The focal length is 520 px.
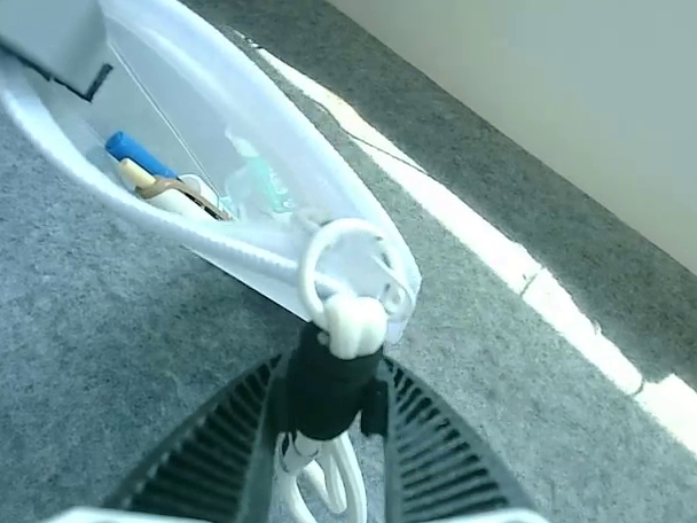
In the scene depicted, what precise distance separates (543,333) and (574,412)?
54 millimetres

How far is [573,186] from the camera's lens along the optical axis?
1.478 ft

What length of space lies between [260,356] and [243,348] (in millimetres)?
11

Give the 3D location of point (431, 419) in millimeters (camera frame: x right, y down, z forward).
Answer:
(16, 30, 97)

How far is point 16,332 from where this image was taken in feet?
0.88

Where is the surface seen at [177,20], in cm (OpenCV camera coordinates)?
(-4.1, -5.7, 12.4)

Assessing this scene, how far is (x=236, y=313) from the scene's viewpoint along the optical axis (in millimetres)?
302

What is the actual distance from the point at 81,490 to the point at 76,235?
14.8 cm

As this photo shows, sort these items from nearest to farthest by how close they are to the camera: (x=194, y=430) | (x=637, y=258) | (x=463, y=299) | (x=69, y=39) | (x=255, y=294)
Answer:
(x=194, y=430) → (x=69, y=39) → (x=255, y=294) → (x=463, y=299) → (x=637, y=258)

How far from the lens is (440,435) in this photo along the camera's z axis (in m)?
0.09

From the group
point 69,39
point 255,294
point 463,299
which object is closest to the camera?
point 69,39

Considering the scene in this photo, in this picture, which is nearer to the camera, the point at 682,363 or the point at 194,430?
the point at 194,430

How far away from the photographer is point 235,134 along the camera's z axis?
0.13 m

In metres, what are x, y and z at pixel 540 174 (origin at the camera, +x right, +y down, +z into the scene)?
(0.167, -0.075, 0.449)

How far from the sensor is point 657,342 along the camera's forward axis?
36.1 centimetres

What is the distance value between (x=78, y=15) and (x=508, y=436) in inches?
10.96

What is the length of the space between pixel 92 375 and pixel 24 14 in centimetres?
20.4

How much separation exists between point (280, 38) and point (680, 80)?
33.5cm

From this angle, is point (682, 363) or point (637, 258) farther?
point (637, 258)

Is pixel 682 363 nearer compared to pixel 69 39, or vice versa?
pixel 69 39

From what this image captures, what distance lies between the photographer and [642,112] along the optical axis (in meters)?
0.39

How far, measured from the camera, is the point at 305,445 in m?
0.13

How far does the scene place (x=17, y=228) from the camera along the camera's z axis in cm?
30.5
